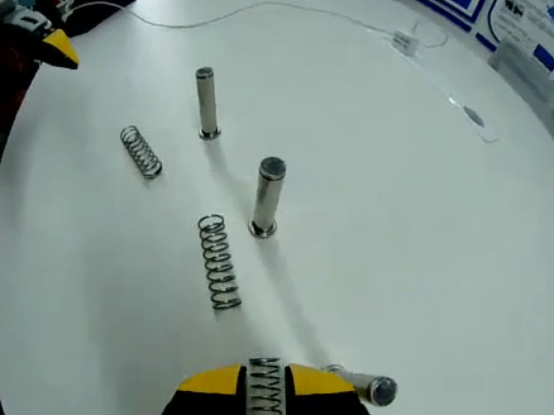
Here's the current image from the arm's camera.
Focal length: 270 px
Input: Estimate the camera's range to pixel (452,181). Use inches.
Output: Around 8.4 inches
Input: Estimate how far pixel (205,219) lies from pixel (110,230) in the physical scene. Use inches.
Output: Around 2.5 inches
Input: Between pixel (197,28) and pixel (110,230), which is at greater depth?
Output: Pixel (197,28)
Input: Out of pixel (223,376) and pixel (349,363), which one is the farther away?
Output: Pixel (349,363)
